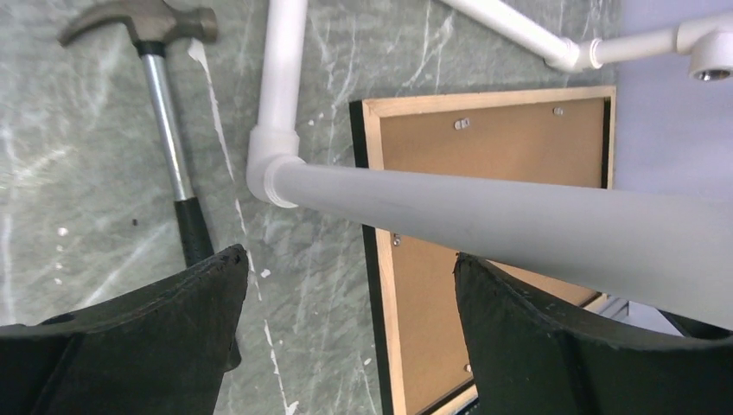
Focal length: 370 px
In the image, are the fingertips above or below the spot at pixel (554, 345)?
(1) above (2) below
(1) above

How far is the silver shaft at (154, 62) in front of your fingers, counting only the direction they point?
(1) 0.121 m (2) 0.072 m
(1) 0.121 m

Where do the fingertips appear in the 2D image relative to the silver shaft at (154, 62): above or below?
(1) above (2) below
(2) below

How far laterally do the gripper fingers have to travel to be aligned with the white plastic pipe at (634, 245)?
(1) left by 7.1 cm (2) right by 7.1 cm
(2) right by 7.1 cm

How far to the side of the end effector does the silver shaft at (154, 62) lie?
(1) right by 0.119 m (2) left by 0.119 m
(2) left by 0.119 m

